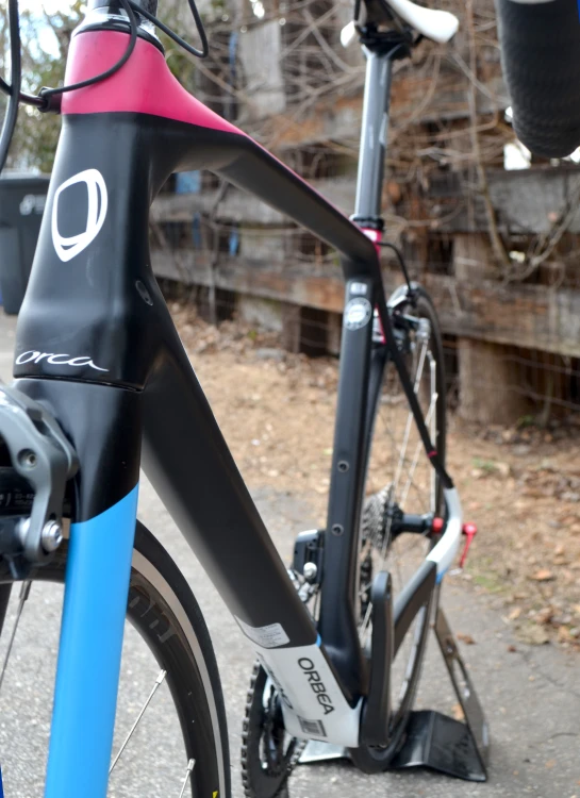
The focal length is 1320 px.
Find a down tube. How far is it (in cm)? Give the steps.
Position in the image: (242, 553)
Endpoints: (152, 381), (344, 745)
Size in pixels = √((344 - 152)² + (745 - 381)²) = 412 px
Real size ≈ 38.6 cm
Distance = focal length · real size / size in pixels = 1320 · 38.6 / 412 = 123.7 cm
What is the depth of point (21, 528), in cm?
99.4
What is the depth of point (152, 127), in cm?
108.8
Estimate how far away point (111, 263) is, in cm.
105.9
